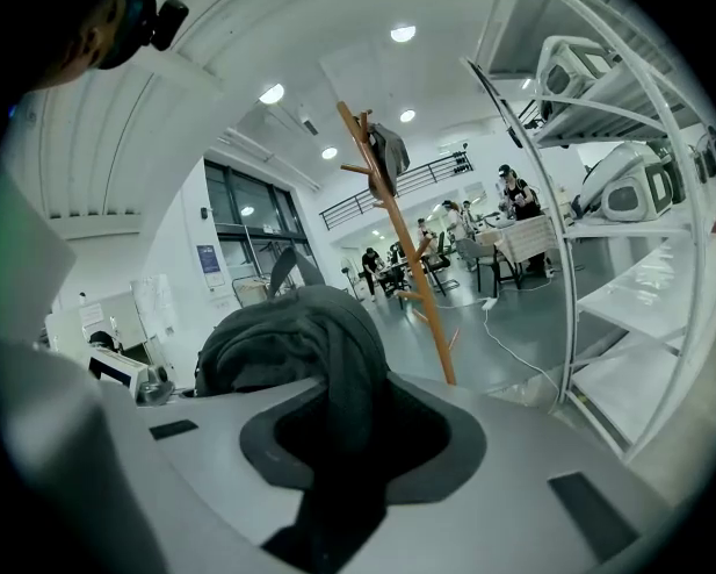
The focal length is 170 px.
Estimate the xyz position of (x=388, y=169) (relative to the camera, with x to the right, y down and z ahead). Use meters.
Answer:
(0.079, -0.317, 0.412)

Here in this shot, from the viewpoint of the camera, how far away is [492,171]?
3999 mm

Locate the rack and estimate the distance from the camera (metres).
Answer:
(410, 245), 0.464 metres

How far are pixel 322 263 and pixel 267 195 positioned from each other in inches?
104.05

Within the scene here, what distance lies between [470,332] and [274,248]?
4.311 meters

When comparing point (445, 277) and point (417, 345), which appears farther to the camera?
point (445, 277)

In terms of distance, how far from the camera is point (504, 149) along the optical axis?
10.928 feet

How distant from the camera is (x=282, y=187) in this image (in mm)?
4912

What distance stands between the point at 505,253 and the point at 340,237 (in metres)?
5.376

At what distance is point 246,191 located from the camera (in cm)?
375.8

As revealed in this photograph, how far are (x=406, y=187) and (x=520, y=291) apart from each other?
5.247 meters

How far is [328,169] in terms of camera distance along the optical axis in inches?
219.61

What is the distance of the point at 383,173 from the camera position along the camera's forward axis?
0.445 meters

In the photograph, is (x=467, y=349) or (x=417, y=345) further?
(x=417, y=345)

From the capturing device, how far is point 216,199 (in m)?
2.972

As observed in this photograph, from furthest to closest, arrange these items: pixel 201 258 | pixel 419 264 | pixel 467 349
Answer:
pixel 201 258 → pixel 467 349 → pixel 419 264

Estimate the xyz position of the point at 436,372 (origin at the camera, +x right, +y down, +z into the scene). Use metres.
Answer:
(0.616, 0.674, 1.224)

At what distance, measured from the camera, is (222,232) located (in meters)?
2.739

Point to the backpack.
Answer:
(304, 350)

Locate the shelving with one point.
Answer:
(616, 228)
